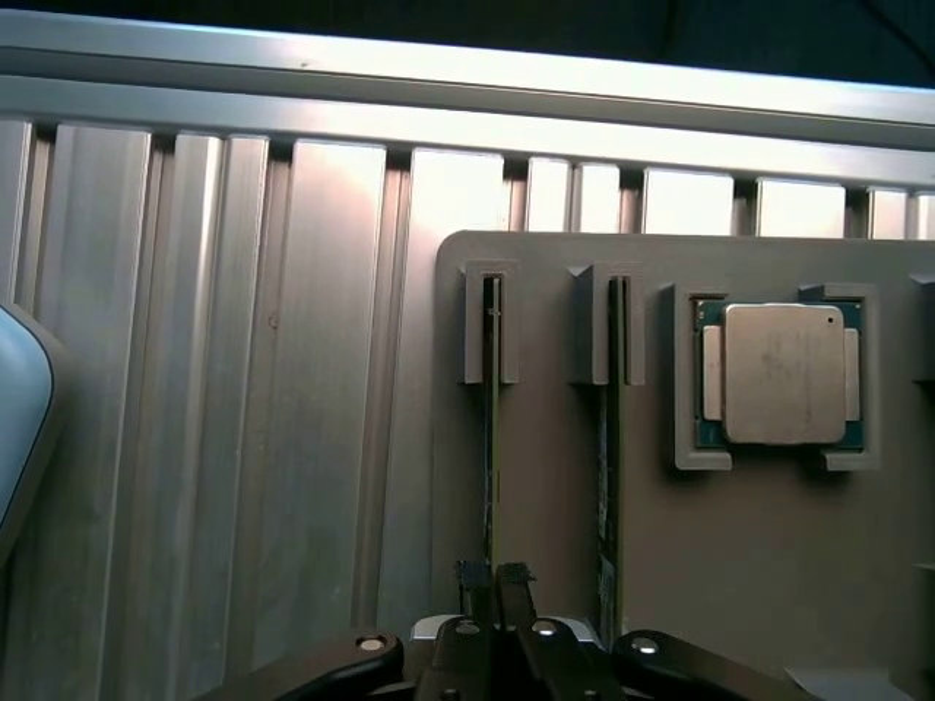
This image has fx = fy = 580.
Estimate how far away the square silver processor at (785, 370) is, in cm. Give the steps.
Real size ≈ 4.2 cm
Edges: (785, 304), (785, 444)
Size in pixels = 444 - 304 = 140 px
Distance from the camera = focal length * real size / size in pixels = 580 * 4.2 / 140 = 17.4 cm
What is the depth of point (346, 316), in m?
0.19
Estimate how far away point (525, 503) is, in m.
0.18
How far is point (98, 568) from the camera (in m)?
0.19
